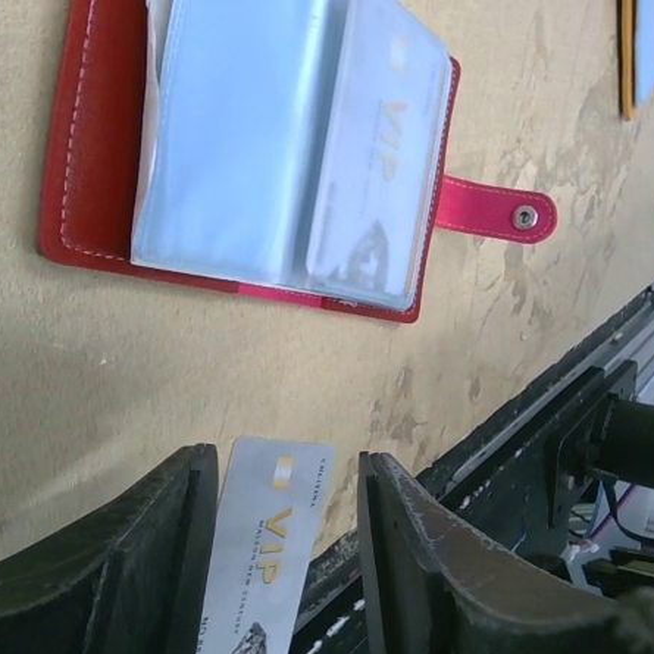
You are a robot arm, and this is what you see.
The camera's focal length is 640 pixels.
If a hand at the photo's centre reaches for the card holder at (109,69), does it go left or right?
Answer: left
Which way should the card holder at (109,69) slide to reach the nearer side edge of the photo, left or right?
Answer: left
